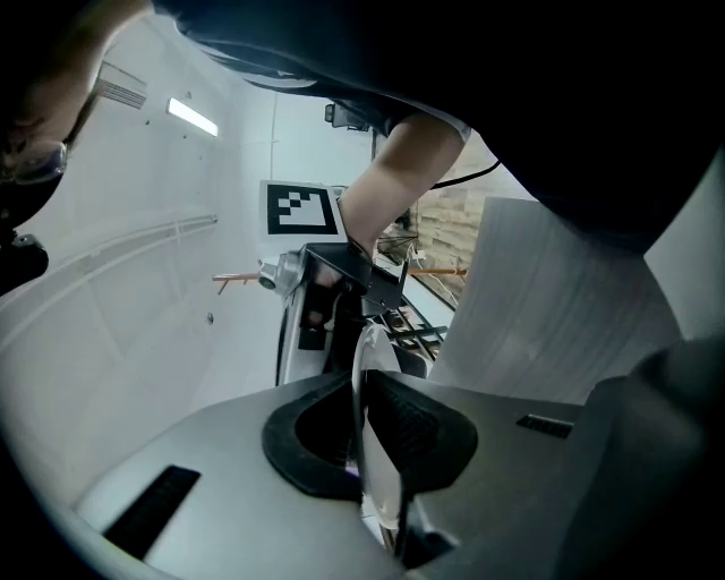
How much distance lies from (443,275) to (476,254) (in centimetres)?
126.7

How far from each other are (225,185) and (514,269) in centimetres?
438.6

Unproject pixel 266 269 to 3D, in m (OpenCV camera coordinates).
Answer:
(-0.091, -0.016, 0.151)

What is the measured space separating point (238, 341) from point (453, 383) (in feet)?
16.410

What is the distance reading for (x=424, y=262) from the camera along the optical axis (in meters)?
1.942

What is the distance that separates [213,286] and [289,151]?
3278mm

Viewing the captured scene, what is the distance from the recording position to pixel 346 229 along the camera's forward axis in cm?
15.0

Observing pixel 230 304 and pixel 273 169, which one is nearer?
pixel 273 169

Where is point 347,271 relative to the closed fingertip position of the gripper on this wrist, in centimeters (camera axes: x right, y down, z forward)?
(-2.0, -6.5, 2.1)

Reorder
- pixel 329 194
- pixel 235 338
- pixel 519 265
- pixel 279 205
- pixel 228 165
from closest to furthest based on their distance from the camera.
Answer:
pixel 279 205 → pixel 329 194 → pixel 519 265 → pixel 228 165 → pixel 235 338

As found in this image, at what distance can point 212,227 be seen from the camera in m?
2.827

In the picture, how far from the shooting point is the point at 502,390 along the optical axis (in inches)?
11.44

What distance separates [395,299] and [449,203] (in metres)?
1.719

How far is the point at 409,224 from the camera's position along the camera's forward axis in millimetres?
2241

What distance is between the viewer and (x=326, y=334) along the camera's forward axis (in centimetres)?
12.8

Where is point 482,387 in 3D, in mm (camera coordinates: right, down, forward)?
(308, 264, 350)

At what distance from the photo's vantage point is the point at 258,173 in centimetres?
280.5

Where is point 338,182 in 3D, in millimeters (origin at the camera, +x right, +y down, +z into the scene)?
(-528, -2247, 3393)

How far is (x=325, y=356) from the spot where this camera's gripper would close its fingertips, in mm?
38

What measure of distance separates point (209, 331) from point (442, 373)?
4113 mm

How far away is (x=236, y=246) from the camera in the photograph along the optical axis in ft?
10.352

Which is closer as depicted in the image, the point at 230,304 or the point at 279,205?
the point at 279,205

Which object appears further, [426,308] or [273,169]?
[273,169]

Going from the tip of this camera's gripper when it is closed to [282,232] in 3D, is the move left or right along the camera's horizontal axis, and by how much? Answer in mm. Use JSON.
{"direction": "left", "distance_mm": 64}

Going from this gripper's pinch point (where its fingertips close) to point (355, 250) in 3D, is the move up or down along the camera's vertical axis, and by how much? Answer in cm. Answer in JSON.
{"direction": "up", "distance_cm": 8.2}

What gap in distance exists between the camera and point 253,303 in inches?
145.20

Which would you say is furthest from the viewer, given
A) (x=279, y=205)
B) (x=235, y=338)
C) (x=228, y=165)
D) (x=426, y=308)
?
(x=235, y=338)
